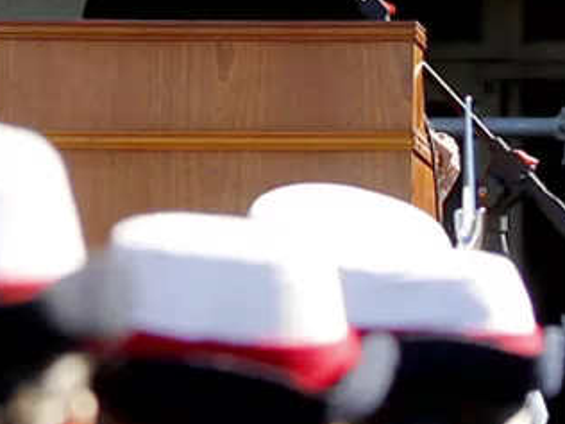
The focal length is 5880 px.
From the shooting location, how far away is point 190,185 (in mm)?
9773

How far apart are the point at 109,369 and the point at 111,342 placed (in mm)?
482

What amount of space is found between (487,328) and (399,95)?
3.72m

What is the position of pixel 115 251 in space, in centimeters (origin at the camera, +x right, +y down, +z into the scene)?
(-15, 4, 531)

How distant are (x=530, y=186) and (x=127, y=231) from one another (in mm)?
5848

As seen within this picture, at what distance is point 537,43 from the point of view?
24.6 metres

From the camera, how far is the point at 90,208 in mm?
9780

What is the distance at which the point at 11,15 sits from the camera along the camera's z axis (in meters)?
22.2

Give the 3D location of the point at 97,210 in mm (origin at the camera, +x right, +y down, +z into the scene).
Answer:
(-308, -3, 9780)

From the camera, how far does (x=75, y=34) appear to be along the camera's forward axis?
9884mm

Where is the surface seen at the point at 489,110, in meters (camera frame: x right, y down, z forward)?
(0.86, -0.42, 24.35)

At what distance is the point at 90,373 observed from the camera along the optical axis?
5.06 metres

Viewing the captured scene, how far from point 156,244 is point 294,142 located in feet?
14.5

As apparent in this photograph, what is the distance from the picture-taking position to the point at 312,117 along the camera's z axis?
32.3ft

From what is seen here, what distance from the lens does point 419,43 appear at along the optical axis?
9.94 metres

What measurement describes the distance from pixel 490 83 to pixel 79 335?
20.0m

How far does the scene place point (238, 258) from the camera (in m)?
5.36

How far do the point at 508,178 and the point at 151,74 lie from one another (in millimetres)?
1662
